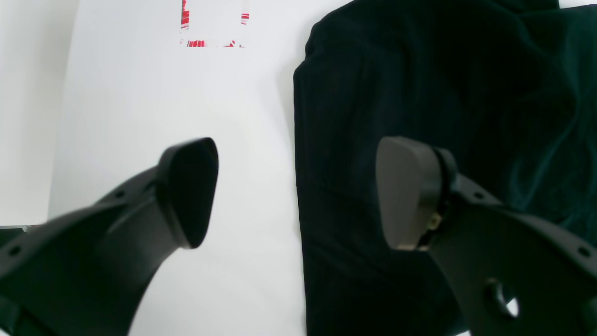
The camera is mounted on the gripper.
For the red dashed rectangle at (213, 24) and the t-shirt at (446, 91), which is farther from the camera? The red dashed rectangle
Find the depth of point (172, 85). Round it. Approximately 31 cm
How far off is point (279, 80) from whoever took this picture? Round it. Approximately 30 cm
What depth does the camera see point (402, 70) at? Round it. Approximately 28 cm
